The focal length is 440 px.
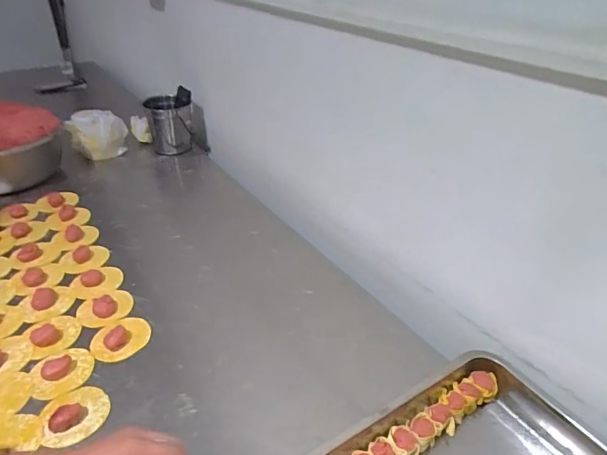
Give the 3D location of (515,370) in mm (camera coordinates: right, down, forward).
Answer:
(281, 190, 583)

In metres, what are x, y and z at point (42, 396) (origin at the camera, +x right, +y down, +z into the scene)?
(-0.354, 0.229, 0.594)

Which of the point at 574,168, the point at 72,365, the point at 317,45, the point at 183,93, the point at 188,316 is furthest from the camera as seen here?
the point at 183,93

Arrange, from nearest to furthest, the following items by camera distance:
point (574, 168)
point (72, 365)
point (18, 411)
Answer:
point (574, 168) → point (18, 411) → point (72, 365)

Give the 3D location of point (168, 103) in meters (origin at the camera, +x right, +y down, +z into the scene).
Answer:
(-0.377, -0.345, 1.226)

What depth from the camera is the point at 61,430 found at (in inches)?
21.47

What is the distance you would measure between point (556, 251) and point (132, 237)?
80.1 cm

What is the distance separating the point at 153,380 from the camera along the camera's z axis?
0.612 m

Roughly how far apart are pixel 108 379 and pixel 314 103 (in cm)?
73.4

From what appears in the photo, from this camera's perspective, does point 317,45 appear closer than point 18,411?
No

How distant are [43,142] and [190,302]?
24.06 inches

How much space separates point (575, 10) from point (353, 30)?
29.3cm

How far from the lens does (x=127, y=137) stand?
1271mm

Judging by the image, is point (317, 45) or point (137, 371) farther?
point (317, 45)

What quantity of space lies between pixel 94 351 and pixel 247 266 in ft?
0.955

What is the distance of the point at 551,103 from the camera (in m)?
0.468

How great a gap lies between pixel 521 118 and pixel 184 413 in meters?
0.551

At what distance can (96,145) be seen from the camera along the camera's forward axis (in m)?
1.206

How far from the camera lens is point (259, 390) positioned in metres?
0.616

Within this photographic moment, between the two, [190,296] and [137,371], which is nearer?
[137,371]

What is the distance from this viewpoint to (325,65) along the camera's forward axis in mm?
866

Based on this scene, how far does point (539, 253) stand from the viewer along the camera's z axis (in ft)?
1.821

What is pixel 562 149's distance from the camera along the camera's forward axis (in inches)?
19.30
